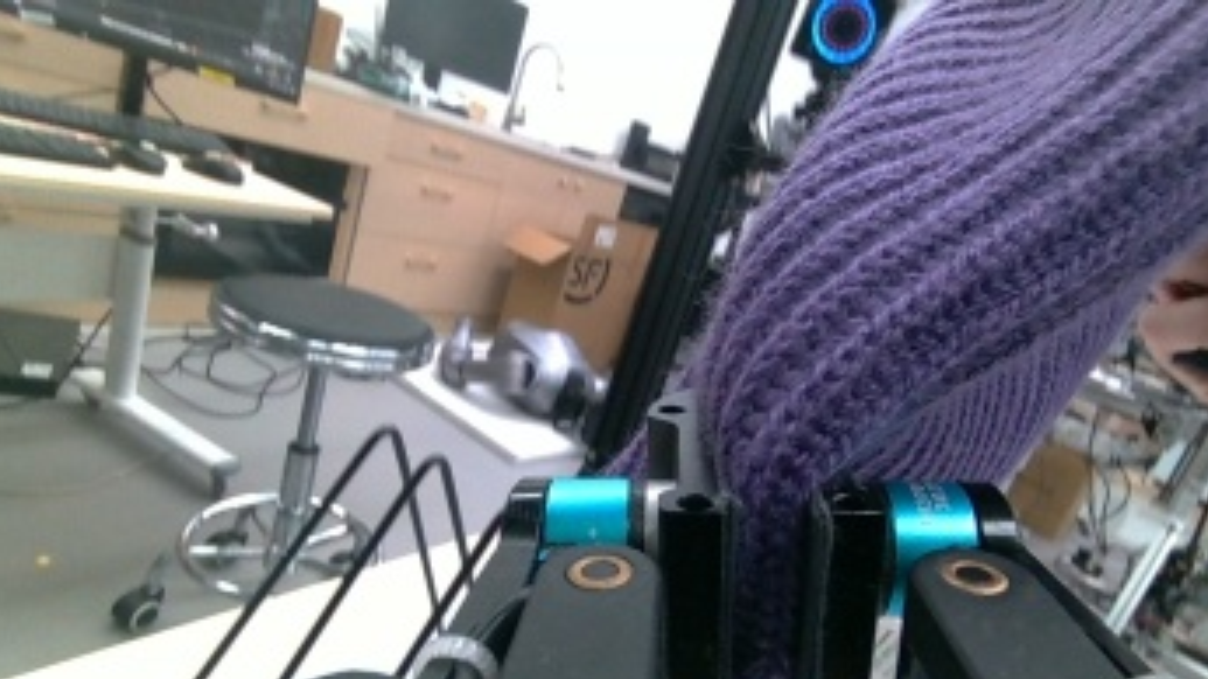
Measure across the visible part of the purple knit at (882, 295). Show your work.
True size ≈ 4.5 cm
Edges: (771, 204), (1045, 428)
Size in the image = sqrt((1045 - 771)^2 + (428 - 204)^2) = 354 px
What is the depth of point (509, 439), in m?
2.27
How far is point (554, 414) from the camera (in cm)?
249.0
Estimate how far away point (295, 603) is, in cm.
43.9
